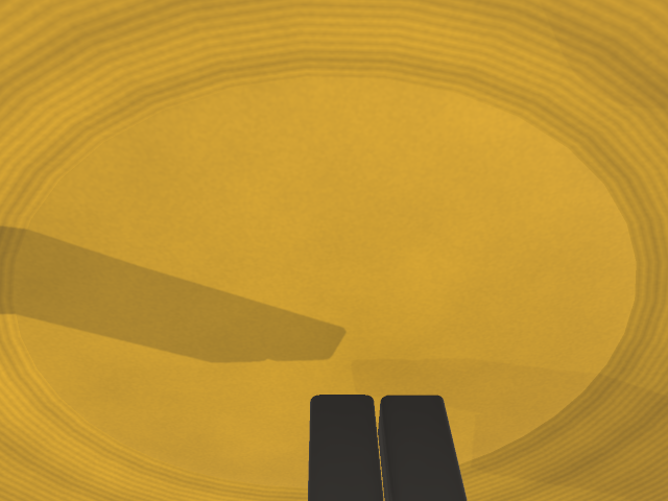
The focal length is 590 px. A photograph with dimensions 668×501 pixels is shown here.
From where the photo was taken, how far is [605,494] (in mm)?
135

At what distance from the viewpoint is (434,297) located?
101mm

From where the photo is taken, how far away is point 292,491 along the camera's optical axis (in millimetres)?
147

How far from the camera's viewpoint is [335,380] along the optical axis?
116 mm

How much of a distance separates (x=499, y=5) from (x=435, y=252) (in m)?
0.041

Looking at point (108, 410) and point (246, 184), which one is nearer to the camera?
point (246, 184)

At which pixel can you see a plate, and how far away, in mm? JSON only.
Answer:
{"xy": [337, 242], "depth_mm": 92}

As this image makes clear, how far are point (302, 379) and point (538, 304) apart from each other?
0.046m

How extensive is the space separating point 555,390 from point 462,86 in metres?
0.075

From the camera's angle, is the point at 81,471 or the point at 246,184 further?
the point at 81,471

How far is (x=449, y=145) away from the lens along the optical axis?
81 millimetres

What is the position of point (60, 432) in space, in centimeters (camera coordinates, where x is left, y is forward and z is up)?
(5.6, 12.2, -3.7)

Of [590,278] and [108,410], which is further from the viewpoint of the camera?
[108,410]

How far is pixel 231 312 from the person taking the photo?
0.102 m

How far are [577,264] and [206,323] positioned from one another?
0.063 metres

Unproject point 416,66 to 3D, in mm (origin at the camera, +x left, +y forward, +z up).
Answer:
(-10, 71, 22)

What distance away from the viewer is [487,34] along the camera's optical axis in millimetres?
66

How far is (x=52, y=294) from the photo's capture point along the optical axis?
0.320 feet
